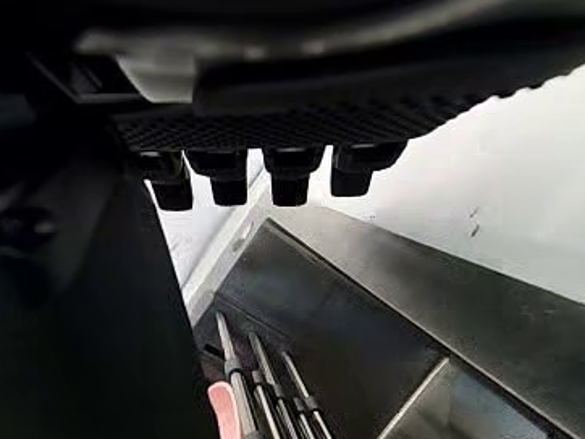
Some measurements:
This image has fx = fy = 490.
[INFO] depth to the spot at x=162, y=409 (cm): 6.3
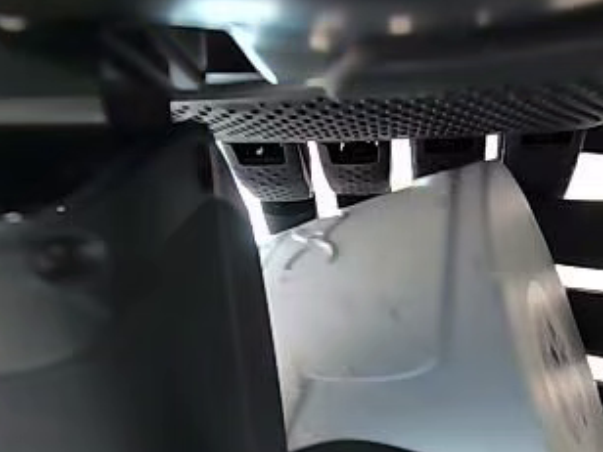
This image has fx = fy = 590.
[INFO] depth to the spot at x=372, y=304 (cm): 8.6
